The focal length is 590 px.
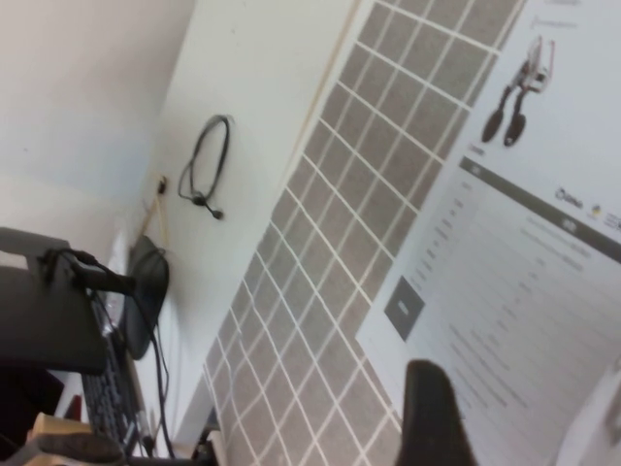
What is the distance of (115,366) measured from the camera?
90.8 centimetres

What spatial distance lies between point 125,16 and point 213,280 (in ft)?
2.25

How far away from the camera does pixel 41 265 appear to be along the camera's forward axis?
867mm

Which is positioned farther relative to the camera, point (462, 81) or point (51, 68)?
point (51, 68)

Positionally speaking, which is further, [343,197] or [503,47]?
[343,197]

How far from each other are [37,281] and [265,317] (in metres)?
0.41

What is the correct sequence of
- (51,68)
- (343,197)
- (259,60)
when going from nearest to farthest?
(343,197) < (259,60) < (51,68)

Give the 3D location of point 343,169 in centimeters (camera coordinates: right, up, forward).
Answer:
(3.1, 6.8, 52.1)

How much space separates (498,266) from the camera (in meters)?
0.34

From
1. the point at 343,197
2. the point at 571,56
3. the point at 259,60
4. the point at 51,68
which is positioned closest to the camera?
the point at 571,56

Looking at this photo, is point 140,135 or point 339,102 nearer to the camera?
point 339,102

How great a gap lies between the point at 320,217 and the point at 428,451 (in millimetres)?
456

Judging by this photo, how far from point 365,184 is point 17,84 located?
918 millimetres

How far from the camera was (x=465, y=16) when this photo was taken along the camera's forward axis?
42.5cm

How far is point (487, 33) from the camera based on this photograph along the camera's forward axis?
1.320 ft

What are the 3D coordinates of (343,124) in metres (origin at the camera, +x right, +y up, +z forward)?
(0.031, 0.111, 0.537)

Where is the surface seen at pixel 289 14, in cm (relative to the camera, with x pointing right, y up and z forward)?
(-2.2, 27.0, 68.9)

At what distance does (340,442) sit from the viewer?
0.45 metres

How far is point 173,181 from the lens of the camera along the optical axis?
3.082 ft

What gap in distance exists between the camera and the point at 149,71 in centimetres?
120.9

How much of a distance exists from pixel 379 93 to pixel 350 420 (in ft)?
0.88

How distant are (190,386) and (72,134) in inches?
28.60

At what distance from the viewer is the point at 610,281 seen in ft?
0.92
